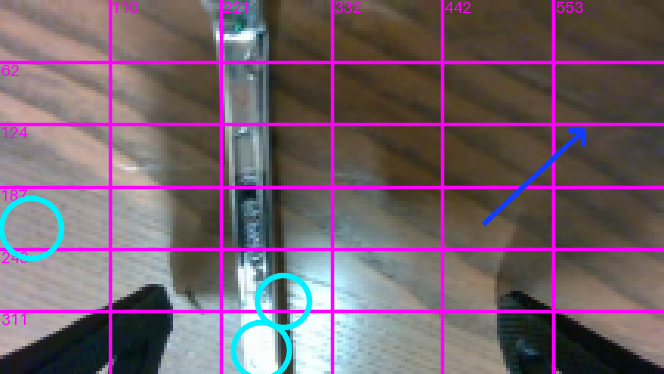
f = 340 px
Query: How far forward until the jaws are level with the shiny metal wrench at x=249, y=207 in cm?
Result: 0.7 centimetres
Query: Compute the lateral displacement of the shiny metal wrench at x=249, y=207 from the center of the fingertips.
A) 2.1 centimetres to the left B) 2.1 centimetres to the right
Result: A
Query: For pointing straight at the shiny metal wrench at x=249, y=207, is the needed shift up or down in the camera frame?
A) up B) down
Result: A
